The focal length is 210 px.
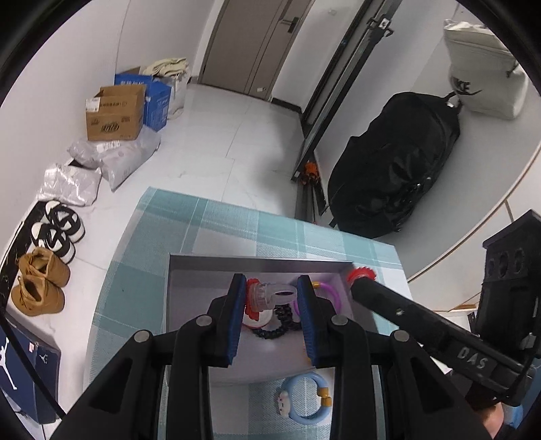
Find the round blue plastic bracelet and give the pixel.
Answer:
(306,398)

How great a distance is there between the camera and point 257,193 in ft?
3.228

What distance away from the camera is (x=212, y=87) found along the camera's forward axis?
183.4 cm

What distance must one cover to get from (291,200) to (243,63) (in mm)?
1805

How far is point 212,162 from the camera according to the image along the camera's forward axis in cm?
101.3

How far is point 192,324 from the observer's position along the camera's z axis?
0.240 ft

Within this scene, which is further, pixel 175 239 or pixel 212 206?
pixel 212 206

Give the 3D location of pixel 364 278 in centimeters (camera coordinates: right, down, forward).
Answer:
(6.5, 3.3, 13.0)

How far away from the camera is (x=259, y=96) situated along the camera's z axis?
6.558ft

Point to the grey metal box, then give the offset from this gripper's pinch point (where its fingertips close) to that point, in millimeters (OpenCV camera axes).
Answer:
(257, 261), offset (-10, -9, 42)

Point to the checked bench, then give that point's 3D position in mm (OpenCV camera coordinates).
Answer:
(203,220), at (-83, -13, 250)

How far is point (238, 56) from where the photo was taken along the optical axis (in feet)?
5.312

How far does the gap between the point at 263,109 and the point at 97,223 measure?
1.793m

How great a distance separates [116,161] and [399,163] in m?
0.951

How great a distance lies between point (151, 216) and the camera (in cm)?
22.2

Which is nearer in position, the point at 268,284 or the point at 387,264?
the point at 268,284

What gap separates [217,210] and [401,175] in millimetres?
392

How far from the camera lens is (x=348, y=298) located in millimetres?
205

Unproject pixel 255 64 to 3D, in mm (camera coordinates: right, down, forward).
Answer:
(-158, -1772, 1698)

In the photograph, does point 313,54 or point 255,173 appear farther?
point 313,54
